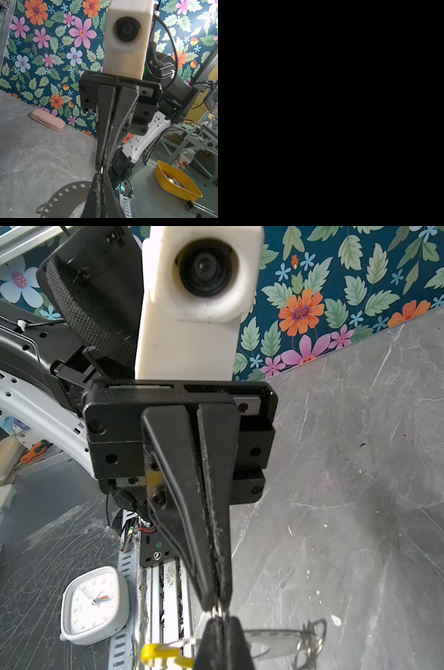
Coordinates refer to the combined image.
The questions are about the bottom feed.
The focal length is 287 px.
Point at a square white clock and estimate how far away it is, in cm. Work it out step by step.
Pixel: (93, 605)
Opposite edges: (62, 606), (129, 606)
Span in the image = 129 − 62 = 67 px
Physical span ≈ 10.3 cm
Distance = focal length × physical span / span in the image = 287 × 10.3 / 67 = 44.1 cm
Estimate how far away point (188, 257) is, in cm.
9.1
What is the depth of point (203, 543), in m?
0.10
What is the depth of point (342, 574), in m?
0.38
